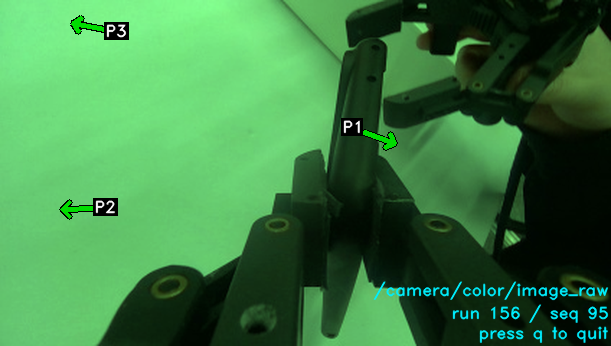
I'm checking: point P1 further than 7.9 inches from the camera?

yes

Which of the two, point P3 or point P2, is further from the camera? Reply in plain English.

Measured from the camera, the farther of point P3 and point P2 is point P3.

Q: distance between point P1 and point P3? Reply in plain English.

Point P3 lies at a distance from point P1 of about 12.4 inches.

